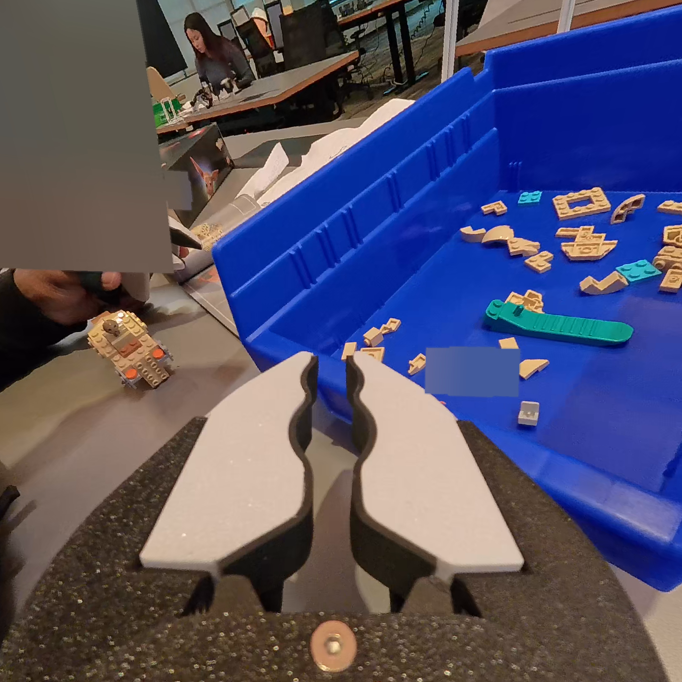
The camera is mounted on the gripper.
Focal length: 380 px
the point at (x=270, y=59) camera depth: 485 cm
the point at (x=304, y=433) distance from lens: 10 cm
camera depth of the point at (x=453, y=477): 8 cm
closest to lens, the point at (x=615, y=594) or the point at (x=17, y=500): the point at (x=615, y=594)
